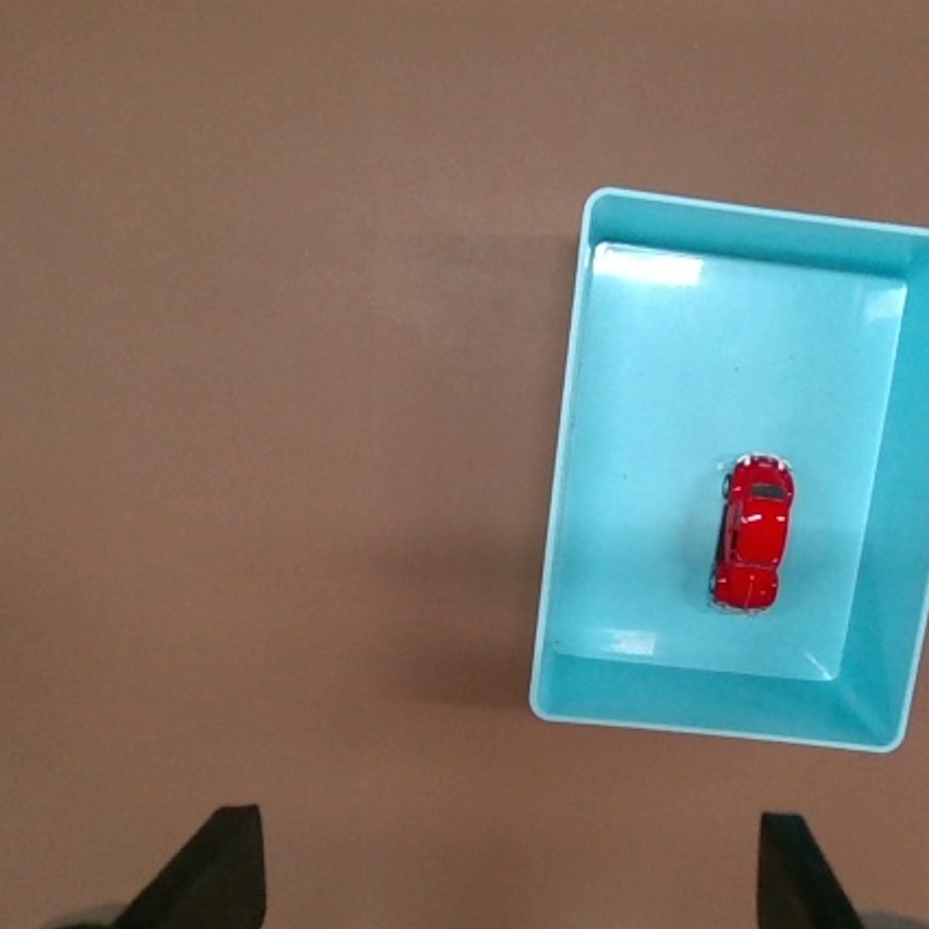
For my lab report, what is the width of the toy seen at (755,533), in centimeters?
About 4.6 centimeters, judging by the image.
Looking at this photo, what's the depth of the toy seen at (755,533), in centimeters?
It's roughly 57.5 centimeters from the lens.
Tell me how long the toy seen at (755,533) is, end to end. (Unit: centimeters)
around 10.8 centimeters
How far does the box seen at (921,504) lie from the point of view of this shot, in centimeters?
It's roughly 53.3 centimeters from the lens.
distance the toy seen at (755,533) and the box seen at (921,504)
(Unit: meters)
Approximately 0.107 meters.
